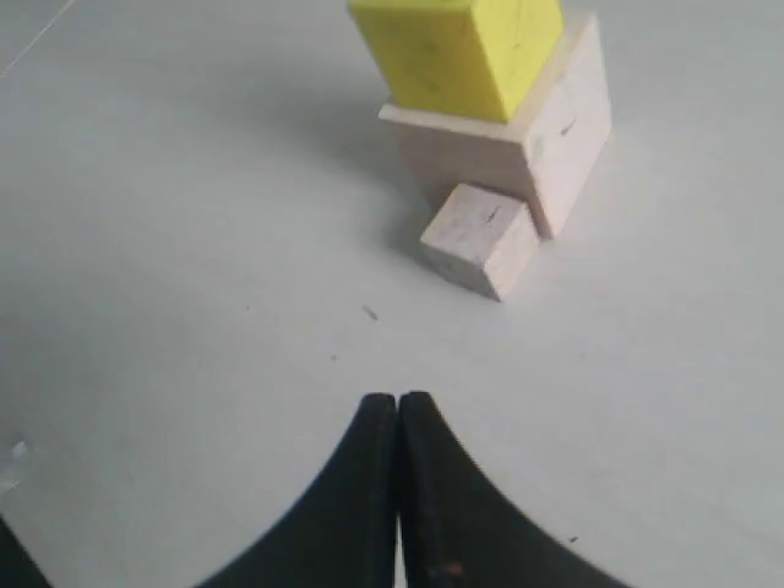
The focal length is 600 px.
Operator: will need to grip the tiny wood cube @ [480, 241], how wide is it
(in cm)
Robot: about 5.1 centimeters
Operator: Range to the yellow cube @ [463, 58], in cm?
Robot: about 24.1 centimeters
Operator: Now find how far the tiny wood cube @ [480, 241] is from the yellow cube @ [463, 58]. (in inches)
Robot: about 3.3 inches
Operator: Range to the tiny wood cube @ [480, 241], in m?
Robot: about 0.285 meters
